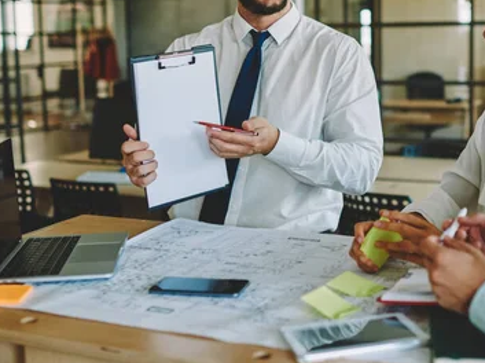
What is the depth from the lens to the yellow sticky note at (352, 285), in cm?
169.9
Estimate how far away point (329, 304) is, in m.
1.579
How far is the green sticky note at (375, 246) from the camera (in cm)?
185.1
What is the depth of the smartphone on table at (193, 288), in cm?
169.8
